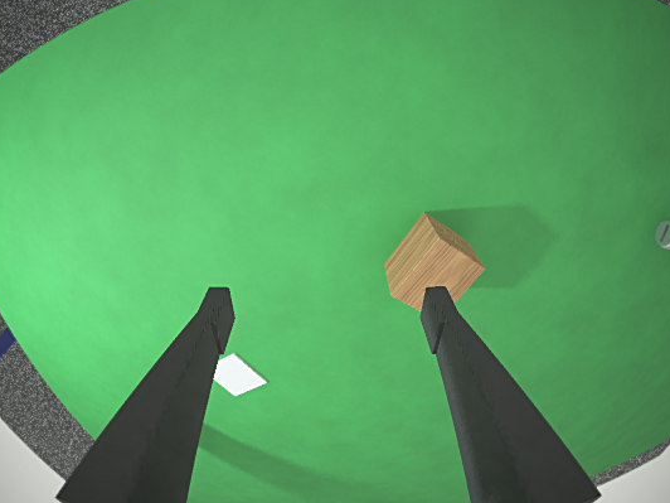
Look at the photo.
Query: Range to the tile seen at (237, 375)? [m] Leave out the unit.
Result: 0.350
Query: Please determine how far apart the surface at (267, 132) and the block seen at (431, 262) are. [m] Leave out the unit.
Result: 0.148
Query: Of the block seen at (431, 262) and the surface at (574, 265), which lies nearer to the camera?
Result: block seen at (431, 262)
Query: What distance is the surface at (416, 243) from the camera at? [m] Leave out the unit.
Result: 0.247
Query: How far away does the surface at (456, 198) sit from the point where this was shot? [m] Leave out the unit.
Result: 0.255
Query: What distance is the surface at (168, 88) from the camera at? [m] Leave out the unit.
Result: 0.215
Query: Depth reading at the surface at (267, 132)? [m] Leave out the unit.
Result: 0.233
